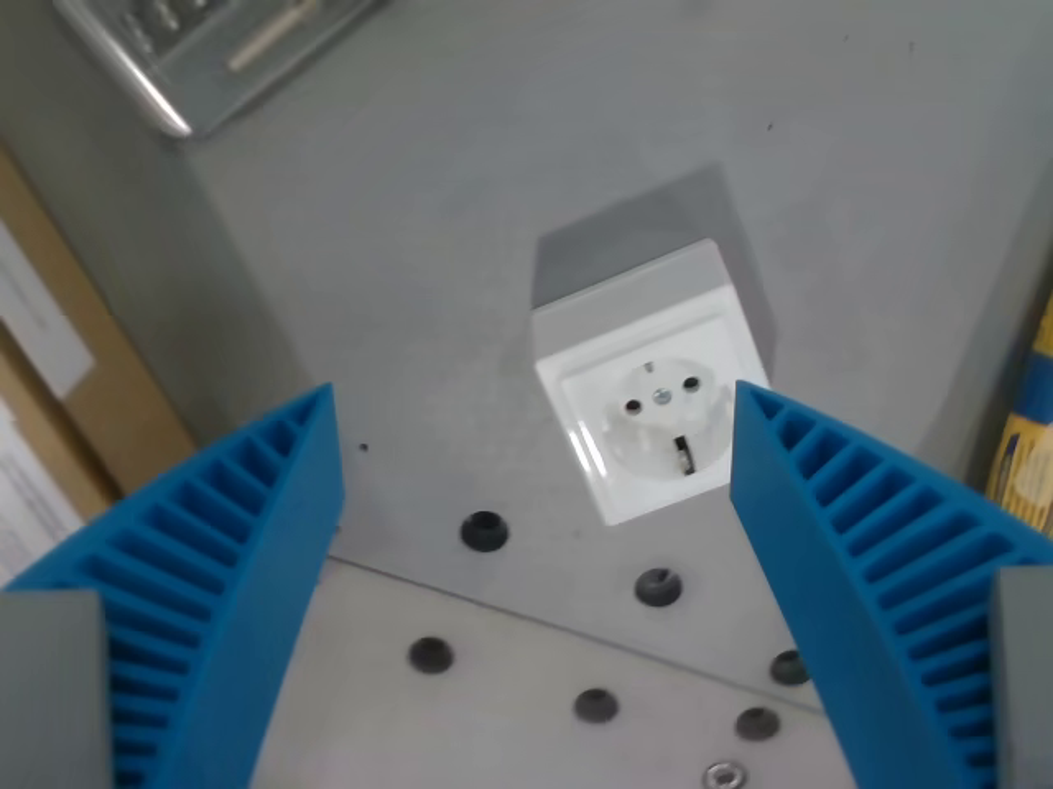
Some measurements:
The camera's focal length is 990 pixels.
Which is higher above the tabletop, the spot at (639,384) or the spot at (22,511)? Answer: the spot at (22,511)
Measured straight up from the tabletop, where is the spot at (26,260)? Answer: approximately 0.030 m
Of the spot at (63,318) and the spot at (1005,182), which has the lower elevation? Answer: the spot at (1005,182)
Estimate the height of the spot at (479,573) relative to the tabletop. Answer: approximately 0.000 m
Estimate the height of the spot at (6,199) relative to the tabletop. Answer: approximately 0.019 m
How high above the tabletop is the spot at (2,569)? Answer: approximately 0.061 m
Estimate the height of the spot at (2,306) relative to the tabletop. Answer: approximately 0.055 m
